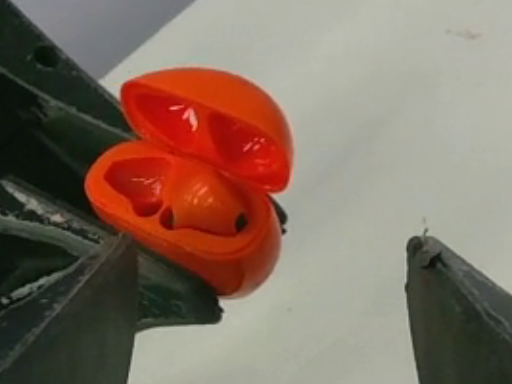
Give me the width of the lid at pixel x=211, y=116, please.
2 centimeters
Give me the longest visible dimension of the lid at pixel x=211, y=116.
4 centimeters
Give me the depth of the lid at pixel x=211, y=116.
16 centimeters
